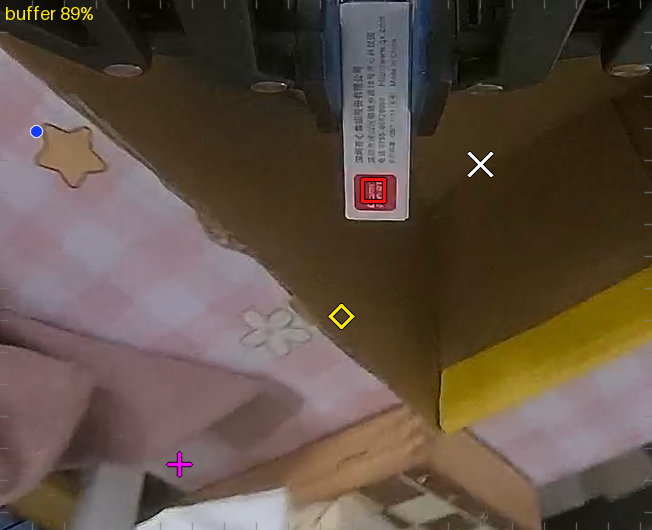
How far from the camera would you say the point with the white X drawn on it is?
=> 27.0 cm.
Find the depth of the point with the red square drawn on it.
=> 13.0 cm.
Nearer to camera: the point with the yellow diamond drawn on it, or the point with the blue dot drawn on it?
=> The point with the yellow diamond drawn on it.
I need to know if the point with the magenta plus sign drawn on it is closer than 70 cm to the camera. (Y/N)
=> Y.
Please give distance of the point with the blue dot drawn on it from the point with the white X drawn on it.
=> 19.2 cm.
